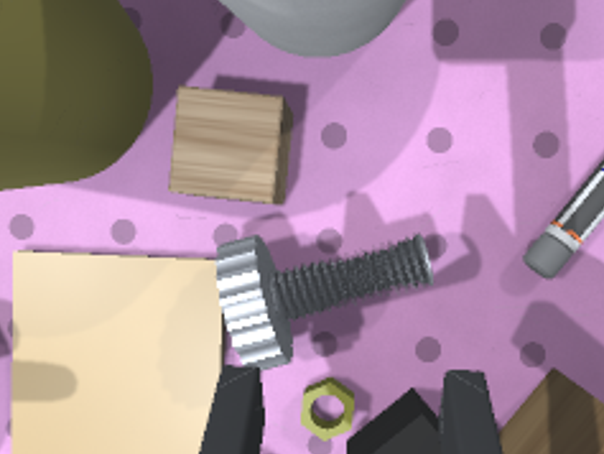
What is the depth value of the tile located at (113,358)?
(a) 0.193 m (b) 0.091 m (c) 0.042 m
a
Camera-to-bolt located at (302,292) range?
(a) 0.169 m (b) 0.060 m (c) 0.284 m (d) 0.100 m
a
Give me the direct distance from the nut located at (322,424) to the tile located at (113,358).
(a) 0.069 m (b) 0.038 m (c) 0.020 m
a
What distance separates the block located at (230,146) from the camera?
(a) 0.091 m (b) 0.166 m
b
